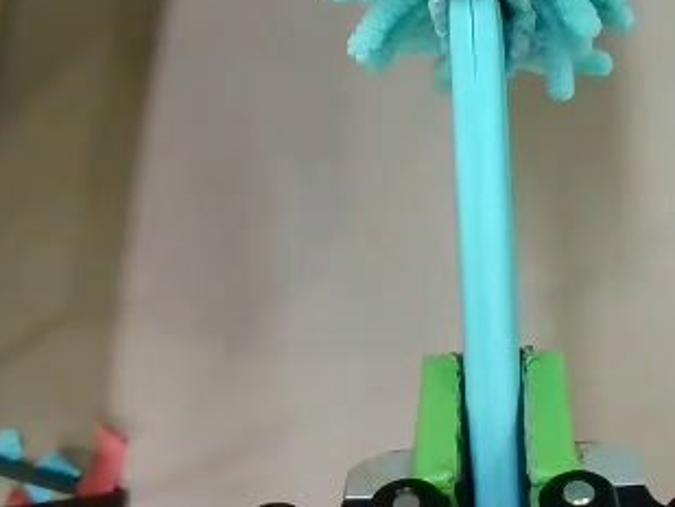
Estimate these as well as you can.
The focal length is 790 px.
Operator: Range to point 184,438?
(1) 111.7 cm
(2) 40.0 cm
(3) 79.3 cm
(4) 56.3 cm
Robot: 2
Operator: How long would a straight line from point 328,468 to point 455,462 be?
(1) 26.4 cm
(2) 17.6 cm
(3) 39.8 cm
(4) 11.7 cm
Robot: 1
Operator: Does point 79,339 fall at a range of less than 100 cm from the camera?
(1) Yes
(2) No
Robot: 1
